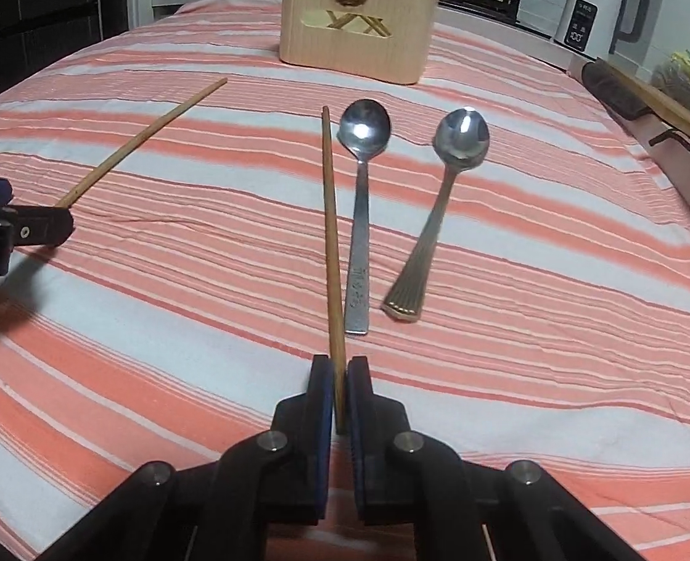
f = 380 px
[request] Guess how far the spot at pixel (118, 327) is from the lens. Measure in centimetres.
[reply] 12.8
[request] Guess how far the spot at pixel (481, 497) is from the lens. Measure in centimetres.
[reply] 6.8
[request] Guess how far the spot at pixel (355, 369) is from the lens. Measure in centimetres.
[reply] 11.7
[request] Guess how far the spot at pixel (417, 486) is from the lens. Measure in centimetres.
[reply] 6.9
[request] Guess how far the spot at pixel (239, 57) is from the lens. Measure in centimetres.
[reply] 37.4
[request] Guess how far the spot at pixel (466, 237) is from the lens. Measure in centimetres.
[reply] 19.2
